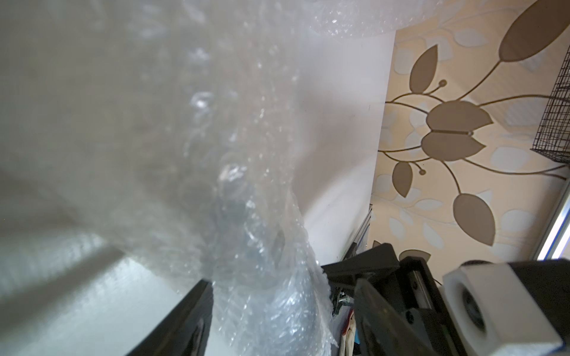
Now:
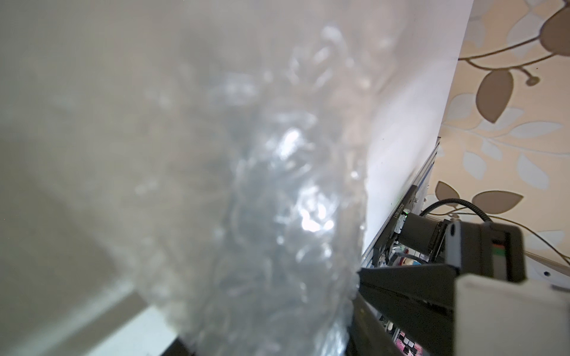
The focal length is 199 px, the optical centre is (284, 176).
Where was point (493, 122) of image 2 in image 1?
[404, 197]
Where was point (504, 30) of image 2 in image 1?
[402, 138]
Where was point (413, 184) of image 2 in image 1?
[354, 242]
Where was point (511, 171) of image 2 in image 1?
[420, 234]
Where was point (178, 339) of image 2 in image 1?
moved
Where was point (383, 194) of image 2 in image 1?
[329, 247]
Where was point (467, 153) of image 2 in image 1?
[391, 218]
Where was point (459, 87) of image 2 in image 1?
[381, 169]
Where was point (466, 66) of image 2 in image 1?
[384, 156]
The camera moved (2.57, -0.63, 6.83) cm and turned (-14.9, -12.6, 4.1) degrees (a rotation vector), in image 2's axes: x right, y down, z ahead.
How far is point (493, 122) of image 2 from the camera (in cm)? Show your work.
In image 1: (404, 197)
Lens distortion: small
Corrected for the turn = (404, 197) rotated by (14.9, 12.6, -4.1) degrees = (476, 132)
Parallax in x = 476 - 493 = -17 px
Pixels from centre = 476 - 284 = 192 px
Depth = (focal length · move right - pixels from centre · move ahead) / parallax = (199 · 2.57 - 192 · 6.83) / (-17) = (511.43 - 1311.36) / (-17) = -799.93 / (-17) = 47.1 cm
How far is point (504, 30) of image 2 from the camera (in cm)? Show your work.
In image 1: (402, 138)
Lens distortion: small, but non-square pixels can throw off triangulation
Depth ≈ 39.3 cm
